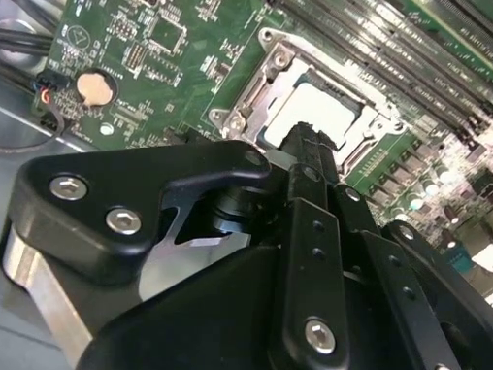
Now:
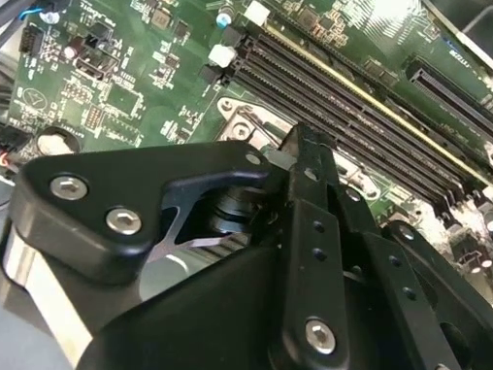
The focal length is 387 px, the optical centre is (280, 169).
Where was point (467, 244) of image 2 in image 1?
[486, 179]
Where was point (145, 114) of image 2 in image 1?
[187, 49]
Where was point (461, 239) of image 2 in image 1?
[481, 174]
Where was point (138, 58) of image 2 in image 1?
out of view
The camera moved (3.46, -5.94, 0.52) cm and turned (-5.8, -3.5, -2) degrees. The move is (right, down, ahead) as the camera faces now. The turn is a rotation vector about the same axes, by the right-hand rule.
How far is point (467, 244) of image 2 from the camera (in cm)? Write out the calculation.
In image 1: (486, 179)
Lens distortion: small
Without the rotation = (486, 179) rotated by (5.8, 3.5, 2) degrees = (518, 147)
Disparity in y = 147 − 244 = -97 px
Pixels from centre = 147 − 169 = -22 px
Depth = (focal length × move down − pixels from centre × move ahead) ÷ disparity = (387 × (-5.94) − (-22) × 0.52) ÷ (-97) = (-2298.78 − (-11.44)) ÷ (-97) = -2287.34 ÷ (-97) = 23.6 cm
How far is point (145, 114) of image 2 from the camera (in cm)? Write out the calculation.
In image 1: (187, 49)
Lens distortion: small
Without the rotation = (187, 49) rotated by (5.8, 3.5, 2) degrees = (214, 3)
Disparity in y = 3 − 114 = -111 px
Pixels from centre = 3 − 169 = -166 px
Depth = (focal length × move down − pixels from centre × move ahead) ÷ disparity = (387 × (-5.94) − (-166) × 0.52) ÷ (-111) = (-2298.78 − (-86.32)) ÷ (-111) = -2212.46 ÷ (-111) = 19.9 cm
